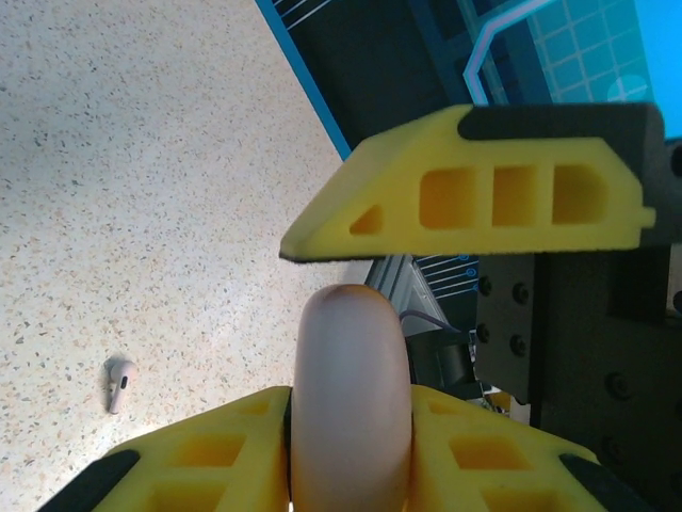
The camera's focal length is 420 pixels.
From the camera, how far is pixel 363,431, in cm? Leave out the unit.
6.3
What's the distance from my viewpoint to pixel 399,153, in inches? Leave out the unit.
2.8
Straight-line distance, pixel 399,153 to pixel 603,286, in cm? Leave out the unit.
6.8
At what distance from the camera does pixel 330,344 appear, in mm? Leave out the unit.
68
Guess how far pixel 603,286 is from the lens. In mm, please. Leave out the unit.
101
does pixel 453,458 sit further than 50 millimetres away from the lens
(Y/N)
Y.
